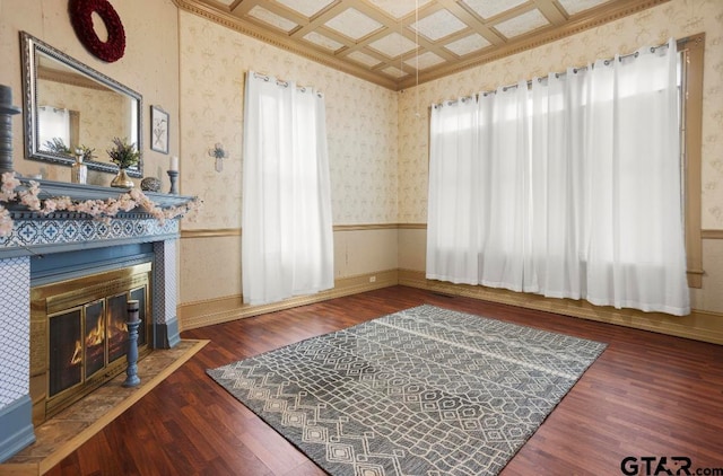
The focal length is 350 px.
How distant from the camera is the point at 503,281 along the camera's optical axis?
456 centimetres

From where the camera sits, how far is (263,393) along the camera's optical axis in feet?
7.61

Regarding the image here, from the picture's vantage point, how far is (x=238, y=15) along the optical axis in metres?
3.76

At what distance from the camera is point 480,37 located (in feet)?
14.0

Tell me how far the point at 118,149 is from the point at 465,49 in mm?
4168

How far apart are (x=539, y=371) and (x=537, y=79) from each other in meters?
3.37

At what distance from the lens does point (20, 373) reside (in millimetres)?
1767

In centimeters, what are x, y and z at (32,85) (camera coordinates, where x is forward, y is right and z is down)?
(200, -190, -88)

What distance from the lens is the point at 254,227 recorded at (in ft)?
13.1

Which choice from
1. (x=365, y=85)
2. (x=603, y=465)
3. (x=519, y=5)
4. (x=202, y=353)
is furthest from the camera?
(x=365, y=85)

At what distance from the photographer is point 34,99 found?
2.01 metres

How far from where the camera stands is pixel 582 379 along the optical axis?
250 cm

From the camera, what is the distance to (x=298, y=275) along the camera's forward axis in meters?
4.41

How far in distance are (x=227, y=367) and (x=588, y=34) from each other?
16.3 feet

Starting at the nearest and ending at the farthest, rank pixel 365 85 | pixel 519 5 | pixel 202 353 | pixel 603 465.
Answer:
1. pixel 603 465
2. pixel 202 353
3. pixel 519 5
4. pixel 365 85

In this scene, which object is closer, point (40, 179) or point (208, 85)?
point (40, 179)

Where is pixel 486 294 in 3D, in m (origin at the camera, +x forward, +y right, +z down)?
(4.84, 1.74, 0.79)

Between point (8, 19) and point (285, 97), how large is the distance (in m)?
2.65

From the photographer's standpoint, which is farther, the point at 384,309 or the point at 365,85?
the point at 365,85

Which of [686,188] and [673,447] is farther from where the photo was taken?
[686,188]

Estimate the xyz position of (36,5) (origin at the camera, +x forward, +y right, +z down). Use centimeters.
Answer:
(205, -191, -137)

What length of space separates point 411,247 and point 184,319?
3.53 metres

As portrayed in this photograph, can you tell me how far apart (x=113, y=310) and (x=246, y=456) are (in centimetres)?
160
